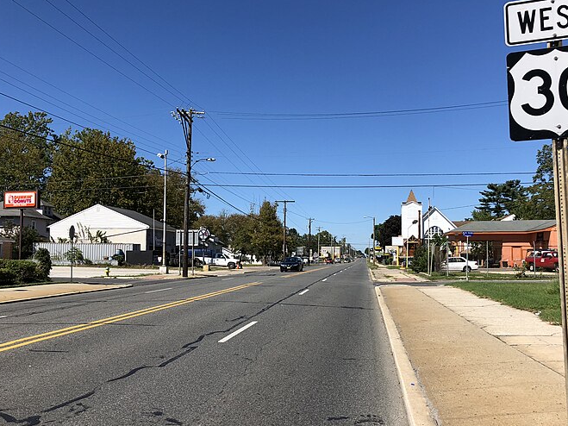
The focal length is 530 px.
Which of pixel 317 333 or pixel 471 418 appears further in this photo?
pixel 317 333

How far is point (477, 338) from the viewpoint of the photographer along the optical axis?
9685mm

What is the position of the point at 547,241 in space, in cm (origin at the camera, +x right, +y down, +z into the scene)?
(2633, 281, 5221)

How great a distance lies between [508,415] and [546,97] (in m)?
3.14

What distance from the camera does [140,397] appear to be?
19.9 feet

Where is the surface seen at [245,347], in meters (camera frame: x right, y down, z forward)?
(-0.68, 2.37, 9.20)

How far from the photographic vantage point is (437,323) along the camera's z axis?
12.0 m

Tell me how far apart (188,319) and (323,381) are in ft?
20.7

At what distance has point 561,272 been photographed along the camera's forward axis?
11.7ft

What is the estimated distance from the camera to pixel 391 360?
8578 mm

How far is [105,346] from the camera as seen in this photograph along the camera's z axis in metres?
9.06

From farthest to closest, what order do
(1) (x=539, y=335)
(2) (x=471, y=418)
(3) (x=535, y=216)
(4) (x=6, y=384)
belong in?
(3) (x=535, y=216) > (1) (x=539, y=335) > (4) (x=6, y=384) > (2) (x=471, y=418)

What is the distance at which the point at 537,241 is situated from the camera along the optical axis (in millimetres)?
54394

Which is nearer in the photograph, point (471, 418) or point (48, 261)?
point (471, 418)

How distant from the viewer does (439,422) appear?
200 inches

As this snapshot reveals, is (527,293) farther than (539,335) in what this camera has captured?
Yes

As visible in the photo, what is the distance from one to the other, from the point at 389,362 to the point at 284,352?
1.76 m

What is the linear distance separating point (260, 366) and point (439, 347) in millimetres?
3274

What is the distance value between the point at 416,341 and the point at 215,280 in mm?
23325

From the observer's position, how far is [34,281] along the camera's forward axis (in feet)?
89.2

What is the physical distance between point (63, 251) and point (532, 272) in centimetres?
4746

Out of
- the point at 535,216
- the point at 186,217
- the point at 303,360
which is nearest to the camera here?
the point at 303,360

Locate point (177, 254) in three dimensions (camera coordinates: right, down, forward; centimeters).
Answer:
(-1348, 530, 6647)
